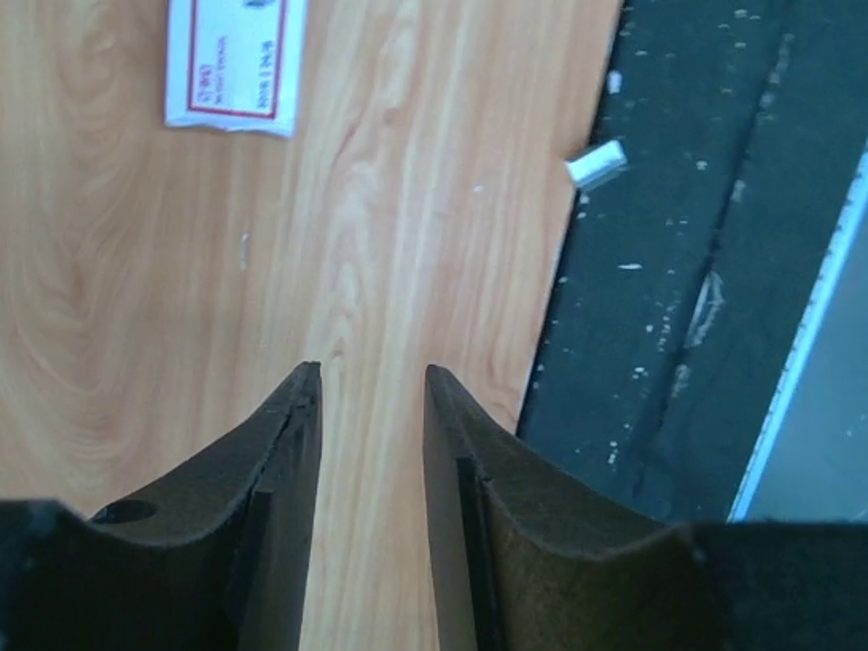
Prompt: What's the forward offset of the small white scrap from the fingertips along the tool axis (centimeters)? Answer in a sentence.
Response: The approach-axis offset between the TCP and the small white scrap is 11.5 cm.

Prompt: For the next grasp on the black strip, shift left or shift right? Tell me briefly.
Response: Measured against the claw, the black strip lies right.

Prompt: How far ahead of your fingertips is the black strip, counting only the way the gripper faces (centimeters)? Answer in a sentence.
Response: The forward offset of the black strip from the gripper's fingertips along the approach axis is 11.1 cm.

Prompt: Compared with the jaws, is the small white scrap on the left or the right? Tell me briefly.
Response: The small white scrap lies to the gripper's right.

